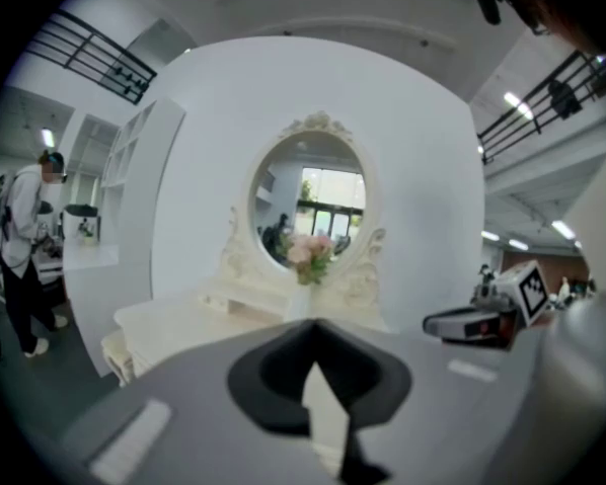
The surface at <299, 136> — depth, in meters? 0.554 meters.
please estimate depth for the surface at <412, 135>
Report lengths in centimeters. Depth: 48.1 centimeters.
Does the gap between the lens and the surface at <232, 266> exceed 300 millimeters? Yes.
